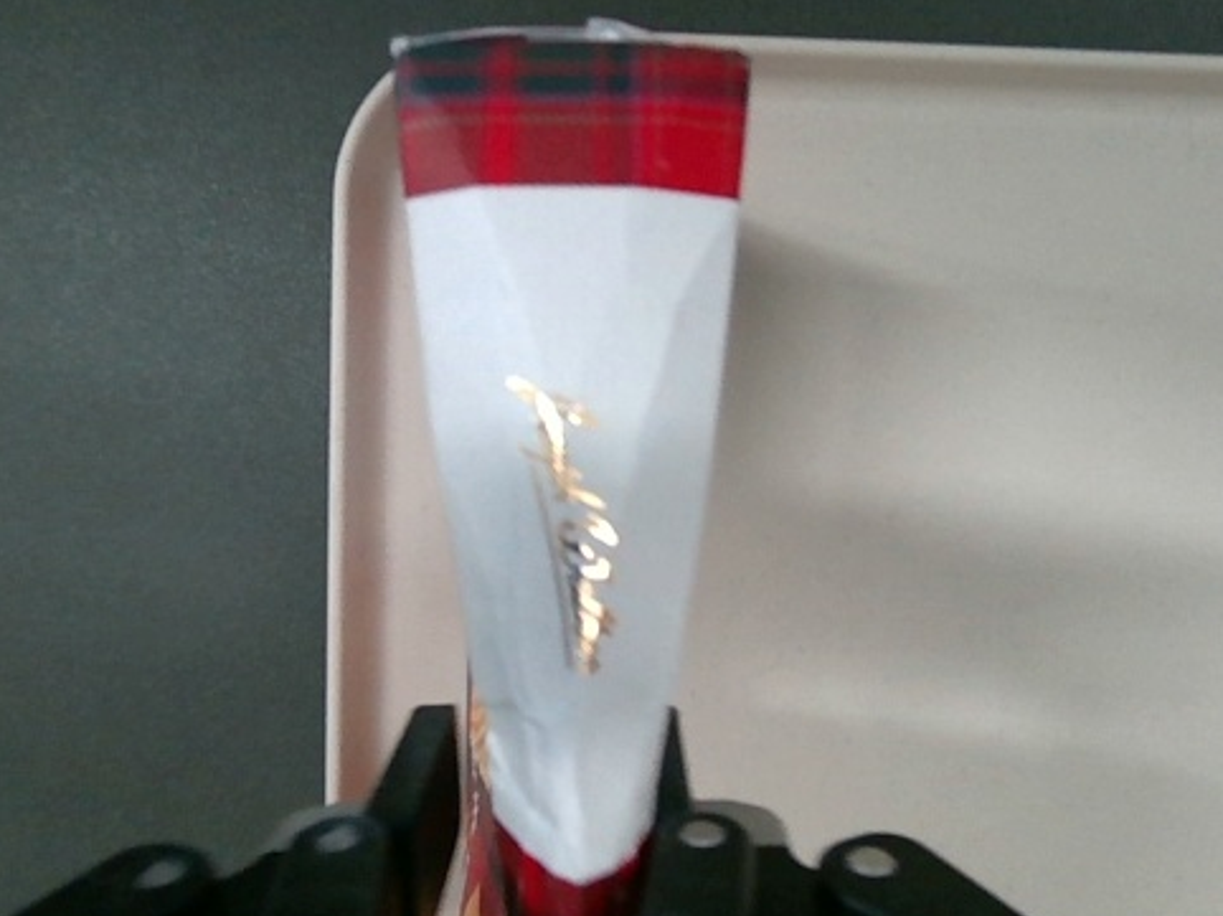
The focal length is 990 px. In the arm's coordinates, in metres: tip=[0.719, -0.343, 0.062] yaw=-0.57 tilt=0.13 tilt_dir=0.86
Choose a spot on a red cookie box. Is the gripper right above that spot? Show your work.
Red cookie box: at (572, 450)
Where the gripper would land: (533, 749)
Offset right in the picture ~ 0.008 m
Offset up in the picture ~ 0.053 m
Picture right, in the arm's axes = (cos(yaw), sin(yaw)) = (cos(-0.57), sin(-0.57)) = (0.842, -0.540)
Picture up, in the arm's axes = (-sin(yaw), cos(yaw)) = (0.540, 0.842)
Move = offset right * picture right + offset up * picture up = 0.008 * (0.842, -0.540) + 0.053 * (0.540, 0.842) = (0.035, 0.040) m
Target = tip + move = (0.719, -0.343) + (0.035, 0.040) = (0.754, -0.303) m
Distance to move = sqrt(0.035**2 + 0.040**2) = 0.053 m
Lined up (within 0.02 m)? 0.053 >= 0.02, so no
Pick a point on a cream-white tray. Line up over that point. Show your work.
Cream-white tray: at (1056, 574)
Where the gripper would land: (533, 749)
Offset right in the picture ~ 0.114 m
Offset up in the picture ~ 0.018 m
Picture right, in the arm's axes = (cos(yaw), sin(yaw)) = (cos(-0.57), sin(-0.57)) = (0.842, -0.540)
Picture up, in the arm's axes = (-sin(yaw), cos(yaw)) = (0.540, 0.842)
Move = offset right * picture right + offset up * picture up = 0.114 * (0.842, -0.540) + 0.018 * (0.540, 0.842) = (0.106, -0.046) m
Target = tip + move = (0.719, -0.343) + (0.106, -0.046) = (0.825, -0.389) m
Distance to move = sqrt(0.106**2 + (-0.046)**2) = 0.116 m
Lined up before the move (within 0.02 m)? 0.116 >= 0.02, so no
